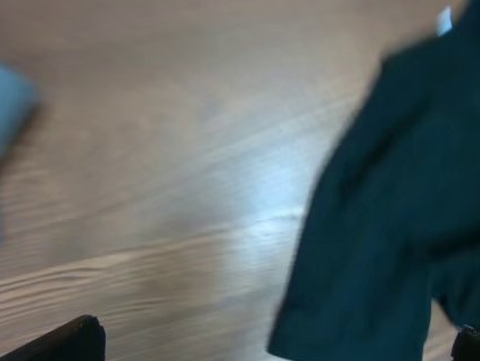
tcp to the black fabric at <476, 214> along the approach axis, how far 0.292 m.
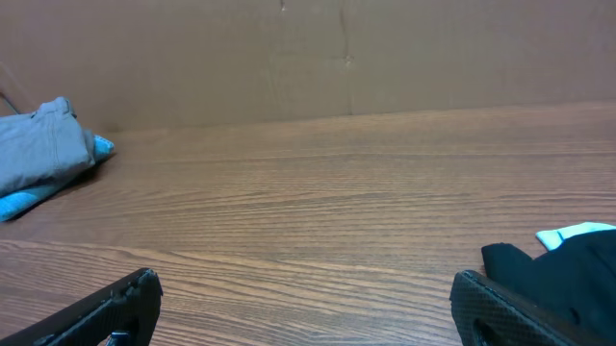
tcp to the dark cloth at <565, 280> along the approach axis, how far 0.114 m.
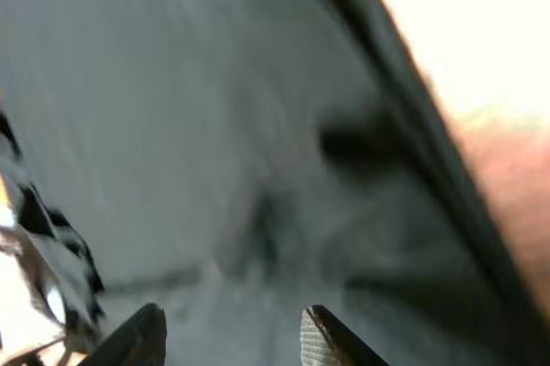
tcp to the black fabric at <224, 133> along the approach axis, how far 0.054 m.
